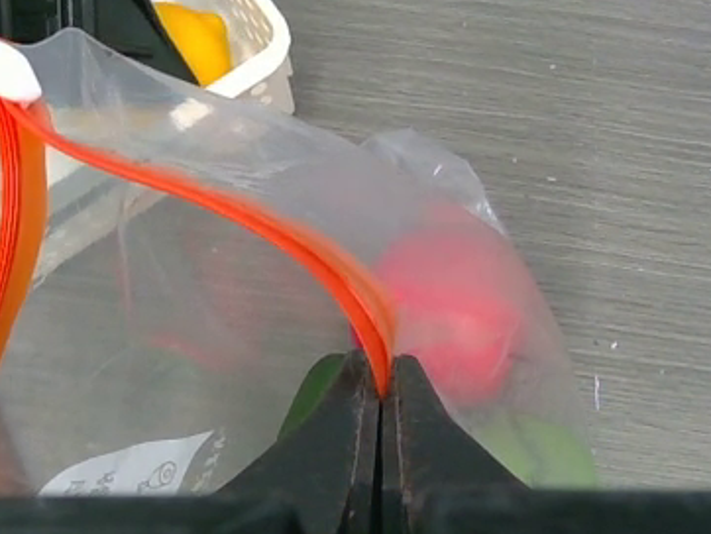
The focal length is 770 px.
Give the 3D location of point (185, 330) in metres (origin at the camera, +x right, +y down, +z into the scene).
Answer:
(-0.085, 0.032, 0.394)

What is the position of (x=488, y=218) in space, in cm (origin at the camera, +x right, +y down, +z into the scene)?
(6.8, -2.5, 39.2)

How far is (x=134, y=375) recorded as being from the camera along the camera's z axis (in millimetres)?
390

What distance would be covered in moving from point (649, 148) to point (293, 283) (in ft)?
0.65

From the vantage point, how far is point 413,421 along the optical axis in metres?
0.10

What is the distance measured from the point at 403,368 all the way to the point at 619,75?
1.084 feet

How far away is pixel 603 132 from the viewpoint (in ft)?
1.32

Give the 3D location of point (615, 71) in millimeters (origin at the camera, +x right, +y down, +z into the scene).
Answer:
(141, -105, 411)

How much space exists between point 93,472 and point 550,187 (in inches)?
10.63

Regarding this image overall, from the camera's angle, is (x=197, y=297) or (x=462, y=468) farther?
(x=197, y=297)

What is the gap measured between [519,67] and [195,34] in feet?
0.56

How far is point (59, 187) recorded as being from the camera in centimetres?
33.7

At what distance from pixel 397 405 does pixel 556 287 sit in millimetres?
290

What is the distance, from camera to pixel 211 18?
1.227 ft

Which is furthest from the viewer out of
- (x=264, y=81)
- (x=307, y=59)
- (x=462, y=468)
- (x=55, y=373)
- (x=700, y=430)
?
(x=307, y=59)

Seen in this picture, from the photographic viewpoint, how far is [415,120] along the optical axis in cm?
41.3

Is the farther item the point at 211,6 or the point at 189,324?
the point at 211,6

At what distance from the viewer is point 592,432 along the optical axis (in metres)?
0.37

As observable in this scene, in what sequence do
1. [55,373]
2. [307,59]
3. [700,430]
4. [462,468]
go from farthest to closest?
1. [307,59]
2. [55,373]
3. [700,430]
4. [462,468]

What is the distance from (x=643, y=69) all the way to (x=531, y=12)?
0.07m

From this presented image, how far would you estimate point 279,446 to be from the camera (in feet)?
0.32

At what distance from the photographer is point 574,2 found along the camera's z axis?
1.384 ft

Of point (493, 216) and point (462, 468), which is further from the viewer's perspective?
point (493, 216)
